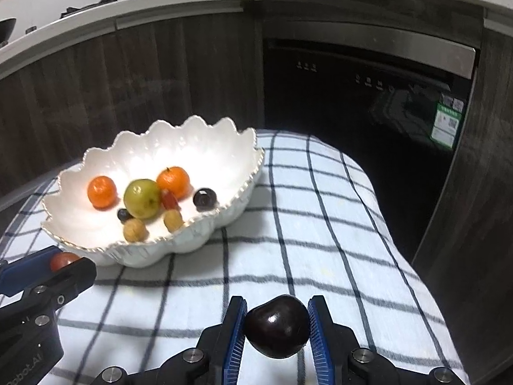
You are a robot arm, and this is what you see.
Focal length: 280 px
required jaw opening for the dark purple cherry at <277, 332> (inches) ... 1.1
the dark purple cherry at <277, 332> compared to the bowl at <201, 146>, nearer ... dark purple cherry
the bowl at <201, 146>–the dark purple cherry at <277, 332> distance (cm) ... 35.0
